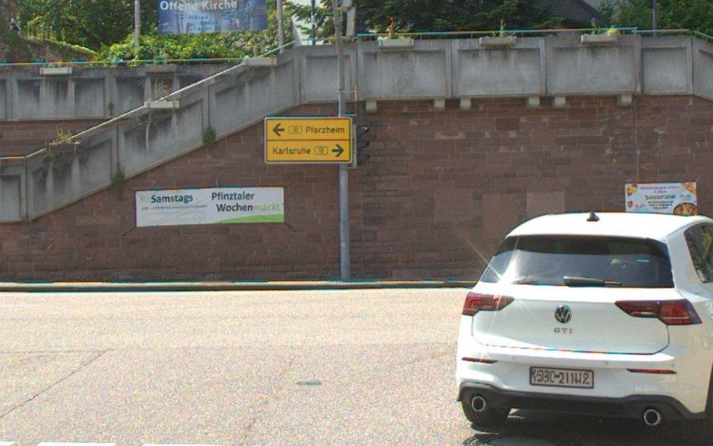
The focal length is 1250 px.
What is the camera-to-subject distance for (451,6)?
35428 millimetres

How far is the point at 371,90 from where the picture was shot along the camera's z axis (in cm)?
2892

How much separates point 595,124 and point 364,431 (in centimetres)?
2219

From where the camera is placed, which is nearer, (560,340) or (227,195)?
(560,340)

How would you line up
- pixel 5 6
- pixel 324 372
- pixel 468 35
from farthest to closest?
pixel 5 6, pixel 468 35, pixel 324 372

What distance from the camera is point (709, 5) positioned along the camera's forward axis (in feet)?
136

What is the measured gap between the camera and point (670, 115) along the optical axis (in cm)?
2946

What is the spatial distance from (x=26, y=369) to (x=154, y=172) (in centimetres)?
1805

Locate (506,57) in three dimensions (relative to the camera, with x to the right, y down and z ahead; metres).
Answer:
(3.49, -3.67, 28.88)

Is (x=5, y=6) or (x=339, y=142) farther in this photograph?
(x=5, y=6)

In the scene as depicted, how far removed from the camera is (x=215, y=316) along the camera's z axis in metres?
17.4

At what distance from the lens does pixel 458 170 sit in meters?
29.5

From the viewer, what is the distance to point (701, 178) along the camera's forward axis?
29.5 metres

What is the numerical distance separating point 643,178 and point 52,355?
19.5 metres

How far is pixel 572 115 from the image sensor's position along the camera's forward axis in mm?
29505

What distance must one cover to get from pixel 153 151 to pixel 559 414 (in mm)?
22734

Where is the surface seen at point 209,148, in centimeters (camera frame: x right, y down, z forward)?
(-346, -167, 2961)

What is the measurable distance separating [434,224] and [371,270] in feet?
5.98

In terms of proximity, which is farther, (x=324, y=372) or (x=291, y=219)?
(x=291, y=219)

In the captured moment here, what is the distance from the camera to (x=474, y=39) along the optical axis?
34.7 m

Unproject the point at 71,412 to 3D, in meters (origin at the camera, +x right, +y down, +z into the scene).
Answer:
(-2.10, 1.33, 9.27)

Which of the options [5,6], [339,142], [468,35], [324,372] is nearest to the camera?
[324,372]

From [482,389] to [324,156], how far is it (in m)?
21.0
